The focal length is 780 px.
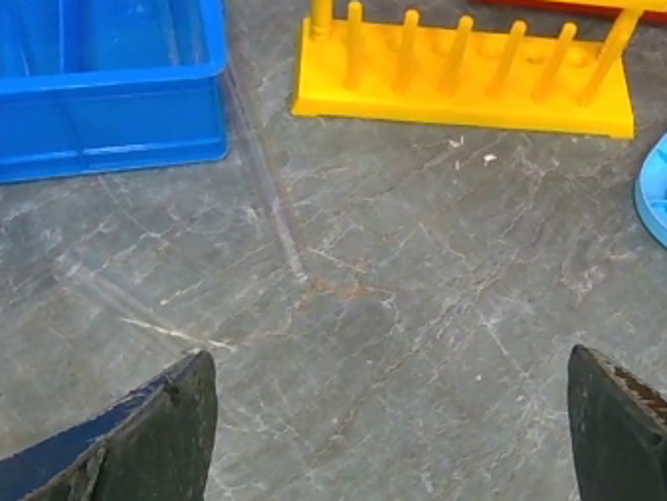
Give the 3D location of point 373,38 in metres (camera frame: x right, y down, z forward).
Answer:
(0.028, -0.146, 0.538)

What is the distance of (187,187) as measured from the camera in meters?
0.49

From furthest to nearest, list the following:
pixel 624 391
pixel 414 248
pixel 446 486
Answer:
pixel 414 248
pixel 446 486
pixel 624 391

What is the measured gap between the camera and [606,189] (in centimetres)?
50.6

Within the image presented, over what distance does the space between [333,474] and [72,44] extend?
30.2cm

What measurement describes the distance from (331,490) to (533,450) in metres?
0.11

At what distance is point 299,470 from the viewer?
1.334 feet

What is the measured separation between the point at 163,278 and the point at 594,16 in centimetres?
37.9

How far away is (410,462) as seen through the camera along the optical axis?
1.346ft

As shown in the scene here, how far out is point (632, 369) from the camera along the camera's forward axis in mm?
442

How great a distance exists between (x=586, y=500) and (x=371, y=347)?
0.31 meters

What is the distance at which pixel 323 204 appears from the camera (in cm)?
48.8

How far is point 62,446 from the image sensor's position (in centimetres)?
10.2

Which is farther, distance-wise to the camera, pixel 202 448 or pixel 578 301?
pixel 578 301

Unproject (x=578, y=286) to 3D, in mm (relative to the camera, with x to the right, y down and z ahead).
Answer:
(152, 22, 468)

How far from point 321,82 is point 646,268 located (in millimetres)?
243

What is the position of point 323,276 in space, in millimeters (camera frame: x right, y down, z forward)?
(-5, 15, 463)

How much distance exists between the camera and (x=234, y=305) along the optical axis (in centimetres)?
45.2

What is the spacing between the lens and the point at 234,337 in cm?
44.2

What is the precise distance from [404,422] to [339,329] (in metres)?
0.07

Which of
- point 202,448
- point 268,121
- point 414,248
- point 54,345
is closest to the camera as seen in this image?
point 202,448

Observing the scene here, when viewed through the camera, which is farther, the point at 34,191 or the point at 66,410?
the point at 34,191

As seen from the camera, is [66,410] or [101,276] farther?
[101,276]
